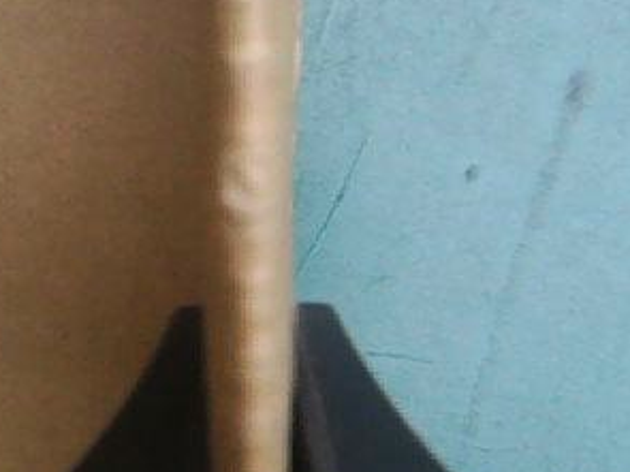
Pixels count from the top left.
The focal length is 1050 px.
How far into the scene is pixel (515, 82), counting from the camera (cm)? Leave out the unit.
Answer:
30.0
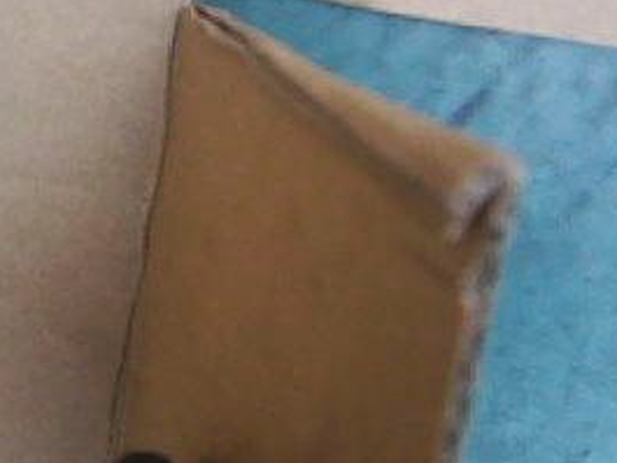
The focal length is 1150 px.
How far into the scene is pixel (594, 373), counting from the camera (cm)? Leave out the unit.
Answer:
16.0
